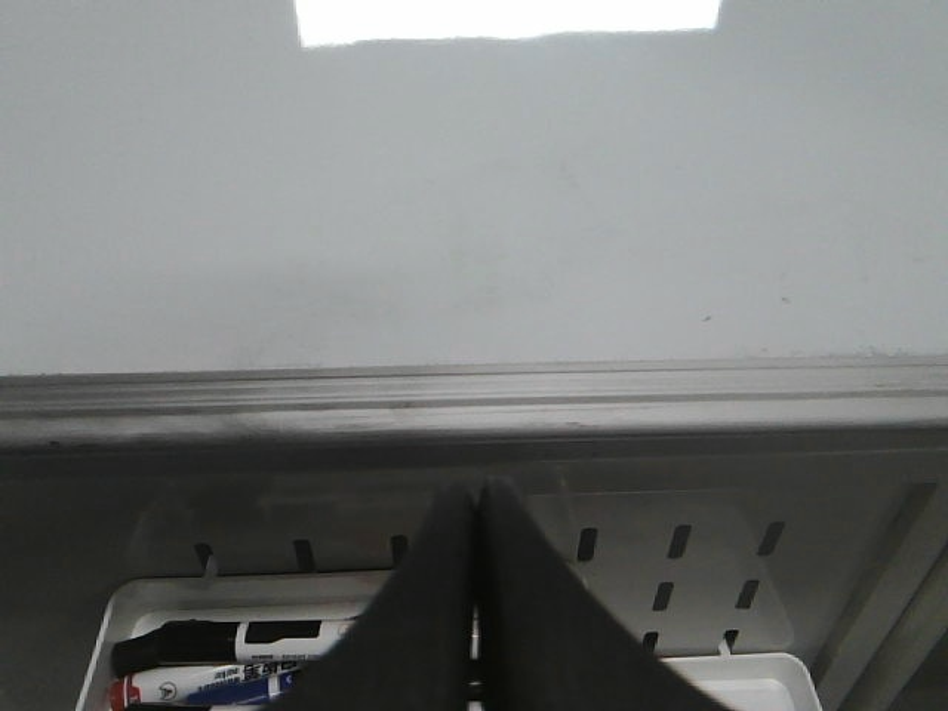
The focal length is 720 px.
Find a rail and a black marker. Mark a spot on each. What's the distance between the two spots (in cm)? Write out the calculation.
Rail: at (474, 397), depth ≈ 19.6 cm
Black marker: at (236, 642), depth ≈ 29.2 cm
Difference in the image plane ≈ 14.2 cm
Depth difference = 29.2 - 19.6 = 9.6 cm
Total distance = √(difference in the image plane² + depth difference²) = √(14.2² + 9.6²) = 17.1 cm
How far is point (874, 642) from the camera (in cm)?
37.0
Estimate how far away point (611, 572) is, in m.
0.330
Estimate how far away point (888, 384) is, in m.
0.198
